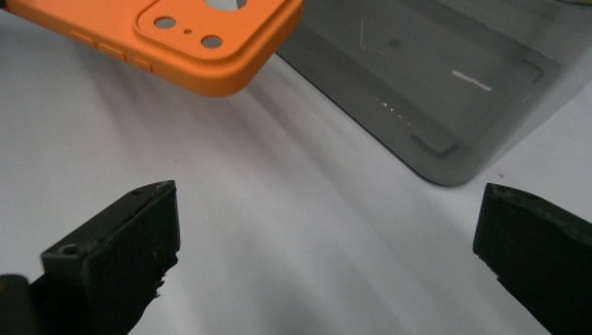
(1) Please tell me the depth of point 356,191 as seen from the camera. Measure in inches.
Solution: about 6.4 in
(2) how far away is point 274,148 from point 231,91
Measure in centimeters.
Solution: about 7.4 cm
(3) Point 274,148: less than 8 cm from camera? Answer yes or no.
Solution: no
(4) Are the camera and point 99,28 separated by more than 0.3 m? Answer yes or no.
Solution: no
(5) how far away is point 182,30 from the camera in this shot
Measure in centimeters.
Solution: about 10.8 cm
